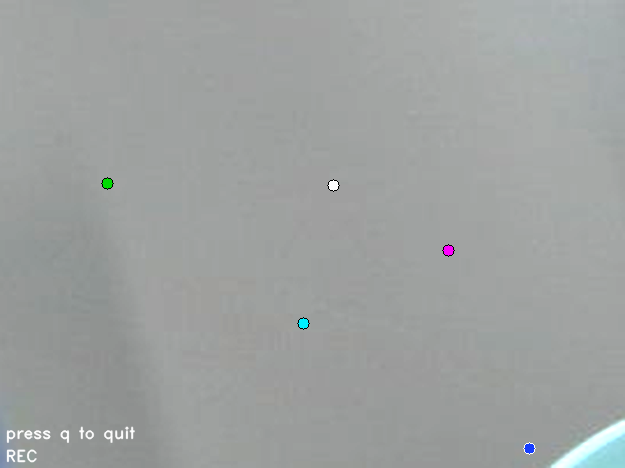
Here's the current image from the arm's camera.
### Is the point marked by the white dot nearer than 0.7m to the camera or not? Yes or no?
Yes

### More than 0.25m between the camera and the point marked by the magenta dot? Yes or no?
Yes

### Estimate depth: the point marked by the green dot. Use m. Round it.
0.39

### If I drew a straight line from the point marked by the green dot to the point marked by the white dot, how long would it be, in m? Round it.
0.08

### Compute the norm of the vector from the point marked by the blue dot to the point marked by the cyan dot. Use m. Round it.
0.09

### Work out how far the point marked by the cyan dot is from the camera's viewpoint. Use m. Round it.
0.38

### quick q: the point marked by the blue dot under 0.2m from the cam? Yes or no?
No

